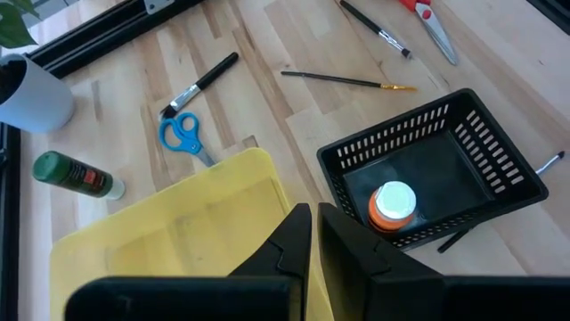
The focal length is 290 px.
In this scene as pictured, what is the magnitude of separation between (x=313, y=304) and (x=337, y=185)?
0.119 m

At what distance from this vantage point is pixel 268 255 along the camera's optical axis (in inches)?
2.60

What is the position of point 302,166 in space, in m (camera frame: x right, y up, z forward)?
(0.017, -0.003, 0.335)

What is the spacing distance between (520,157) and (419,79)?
0.143m

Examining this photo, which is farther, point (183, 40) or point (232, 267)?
point (183, 40)

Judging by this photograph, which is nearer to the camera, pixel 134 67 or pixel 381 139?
pixel 381 139

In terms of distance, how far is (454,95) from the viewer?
0.263m

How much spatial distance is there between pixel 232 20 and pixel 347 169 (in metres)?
0.304

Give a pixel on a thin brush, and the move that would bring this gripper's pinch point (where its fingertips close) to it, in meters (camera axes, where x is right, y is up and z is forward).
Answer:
(346, 80), offset (0.063, 0.121, 0.246)

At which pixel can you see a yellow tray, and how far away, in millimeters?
(178, 233), 342 millimeters

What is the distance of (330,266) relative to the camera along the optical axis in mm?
86

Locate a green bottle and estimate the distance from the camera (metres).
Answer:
(77, 175), 0.315 metres

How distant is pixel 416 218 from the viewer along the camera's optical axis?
285 millimetres

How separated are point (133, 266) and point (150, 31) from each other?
0.377 metres

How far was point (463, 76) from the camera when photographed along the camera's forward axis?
0.325m

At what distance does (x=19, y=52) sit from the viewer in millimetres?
546

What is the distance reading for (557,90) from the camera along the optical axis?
0.968ft

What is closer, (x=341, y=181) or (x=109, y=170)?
(x=341, y=181)

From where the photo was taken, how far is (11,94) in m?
0.385

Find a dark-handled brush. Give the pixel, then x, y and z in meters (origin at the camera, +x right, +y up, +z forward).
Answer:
(200, 82), at (-0.122, 0.113, 0.404)

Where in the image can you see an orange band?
(393, 204)

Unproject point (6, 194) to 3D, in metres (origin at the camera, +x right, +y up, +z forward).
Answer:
(-0.405, -0.045, 0.412)
